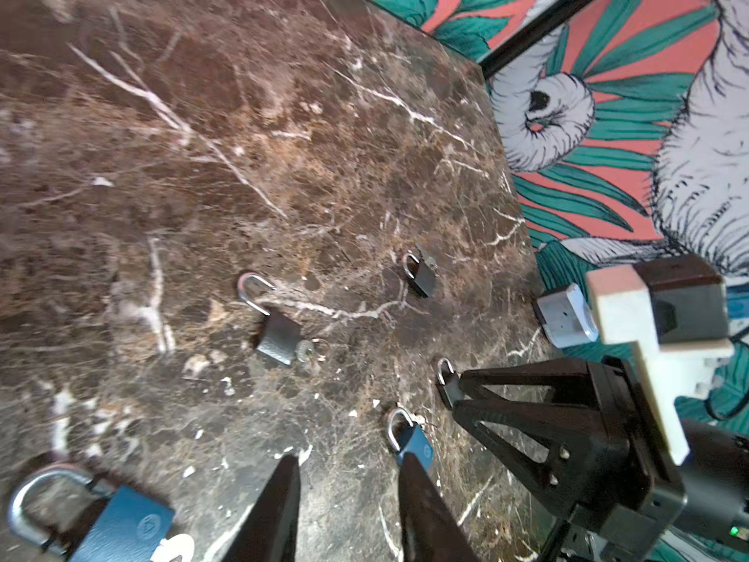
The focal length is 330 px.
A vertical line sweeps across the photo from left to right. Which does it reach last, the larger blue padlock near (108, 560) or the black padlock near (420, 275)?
the black padlock

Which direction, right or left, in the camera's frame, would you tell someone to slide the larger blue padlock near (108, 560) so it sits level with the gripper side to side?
right

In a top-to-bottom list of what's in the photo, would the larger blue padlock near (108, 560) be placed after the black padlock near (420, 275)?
yes

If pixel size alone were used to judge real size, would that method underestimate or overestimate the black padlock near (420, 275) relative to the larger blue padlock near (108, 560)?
underestimate

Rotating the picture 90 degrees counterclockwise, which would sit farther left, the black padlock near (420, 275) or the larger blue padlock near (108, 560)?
the black padlock

